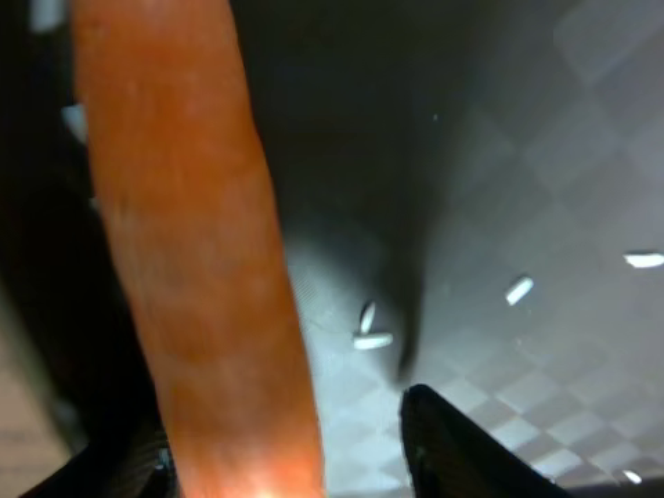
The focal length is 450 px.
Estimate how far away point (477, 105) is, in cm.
6.5
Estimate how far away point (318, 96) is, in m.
0.062
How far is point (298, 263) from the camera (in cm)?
7.8
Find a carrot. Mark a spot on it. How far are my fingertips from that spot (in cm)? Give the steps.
Where the fingertips would meet: pixel (286, 408), depth: about 9.5 cm
Carrot: pixel (179, 161), depth: about 5.7 cm
Ahead = object depth - fingertip depth = 5.7 - 9.5 = -3.8 cm
Right of the fingertips: about -1.3 cm
Down from the fingertips: about -4.5 cm
Distance = sqrt(ahead^2 + right^2 + down^2) = sqrt((-3.8)^2 + (-1.3)^2 + (-4.5)^2) = 6.0 cm
